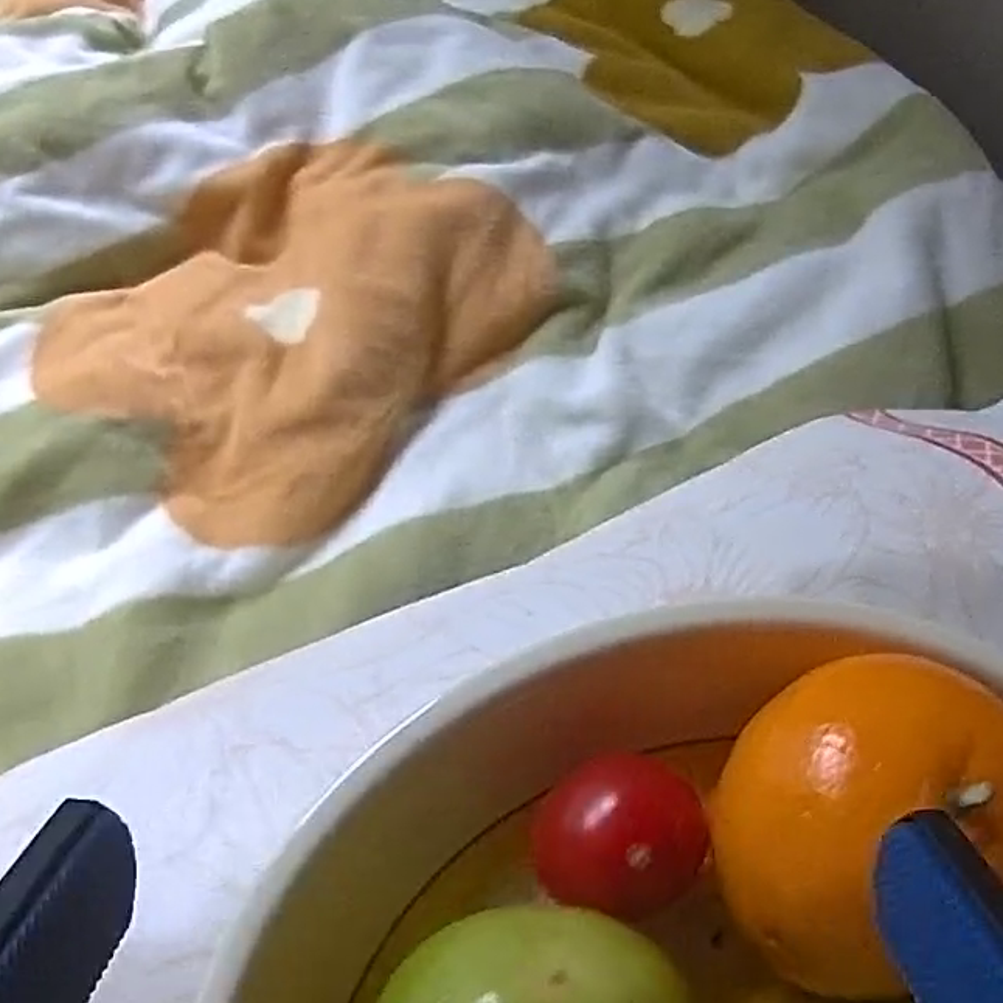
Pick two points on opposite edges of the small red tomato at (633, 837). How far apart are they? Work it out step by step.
Actual span ≈ 2.9 cm
Edges: (537, 811), (706, 857)
Span in pixels = √((706 - 537)² + (857 - 811)²) = 175 px
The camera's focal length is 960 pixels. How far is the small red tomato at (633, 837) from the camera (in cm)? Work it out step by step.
Distance = focal length · actual span / span in pixels = 960 · 2.9 / 175 = 15.9 cm
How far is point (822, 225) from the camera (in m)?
0.48
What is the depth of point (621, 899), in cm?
14.6
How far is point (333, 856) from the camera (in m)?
0.15
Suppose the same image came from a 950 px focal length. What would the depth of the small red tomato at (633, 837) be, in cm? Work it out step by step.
Distance = focal length · actual span / span in pixels = 950 · 2.9 / 175 = 15.7 cm
